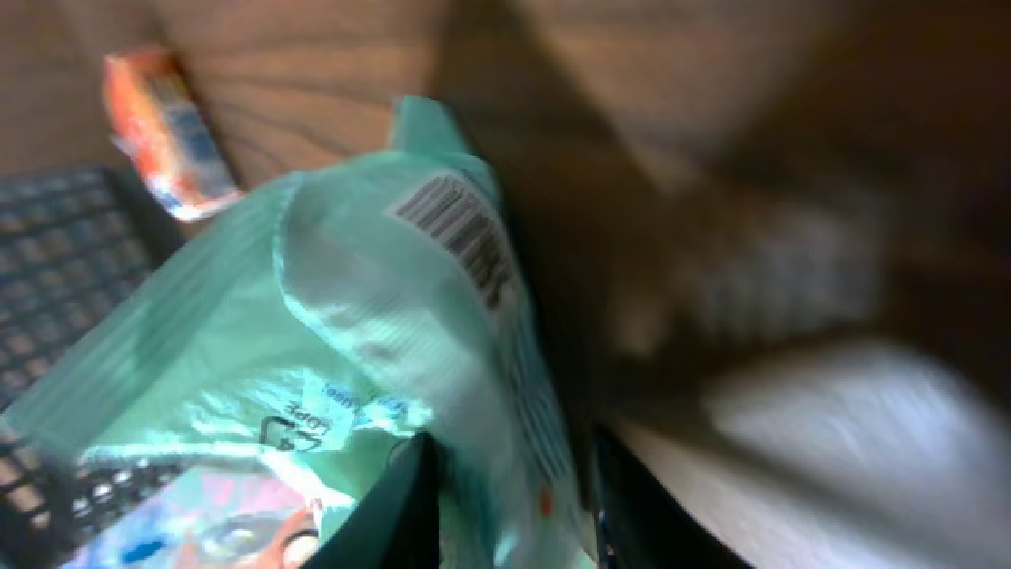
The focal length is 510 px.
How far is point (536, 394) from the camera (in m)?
0.10
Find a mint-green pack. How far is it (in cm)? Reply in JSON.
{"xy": [293, 389], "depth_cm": 8.3}
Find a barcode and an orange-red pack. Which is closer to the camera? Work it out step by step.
Barcode: pixel (444, 211), depth ≈ 8.4 cm
Orange-red pack: pixel (163, 135), depth ≈ 22.6 cm
Depths: 8.4 < 22.6
Answer: barcode
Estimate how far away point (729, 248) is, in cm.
6.4
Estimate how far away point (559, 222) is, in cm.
8.5
